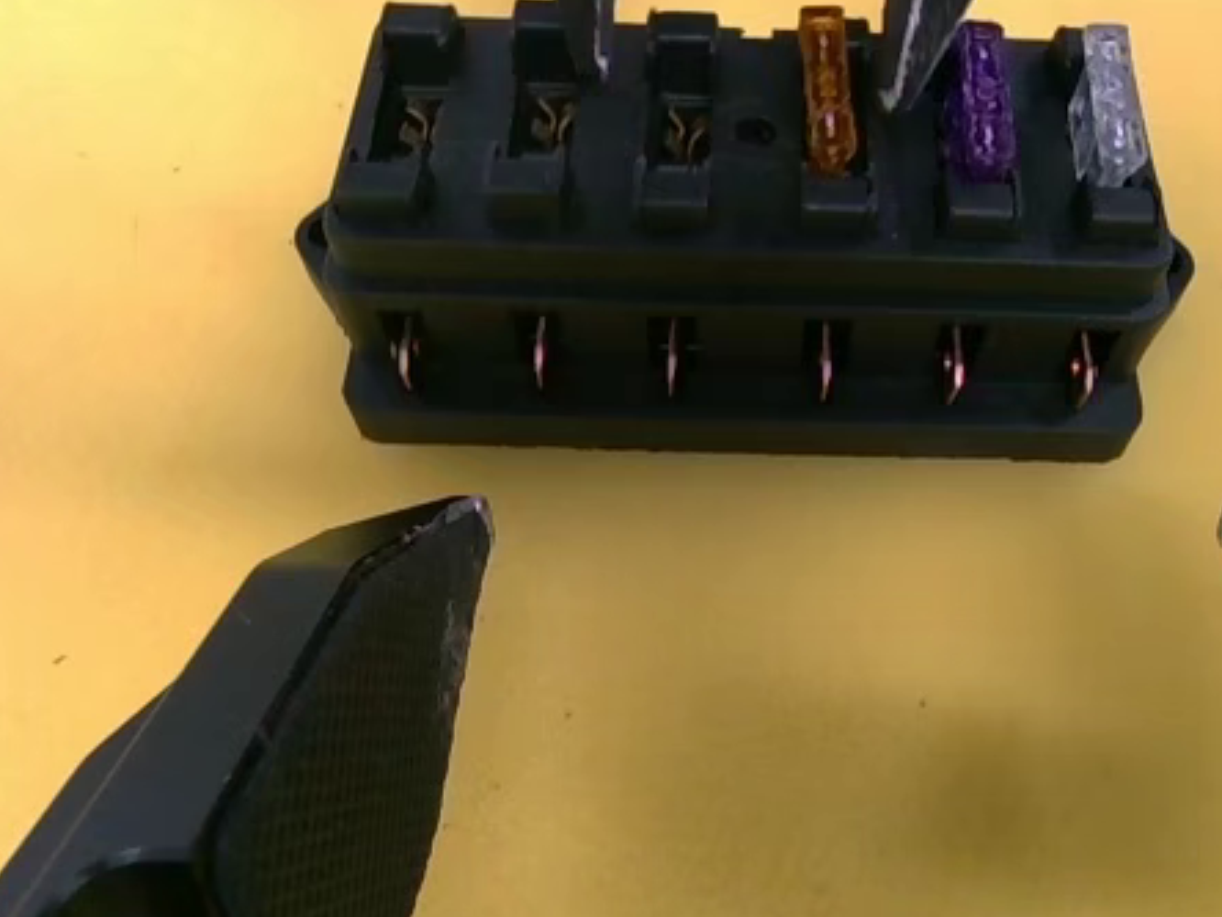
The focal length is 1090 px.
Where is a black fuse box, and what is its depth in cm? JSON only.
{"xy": [551, 257], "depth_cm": 11.1}
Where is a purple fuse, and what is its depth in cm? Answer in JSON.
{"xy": [981, 144], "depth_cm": 10.9}
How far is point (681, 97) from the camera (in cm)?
12.3
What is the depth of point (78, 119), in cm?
15.3
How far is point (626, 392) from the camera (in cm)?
12.4
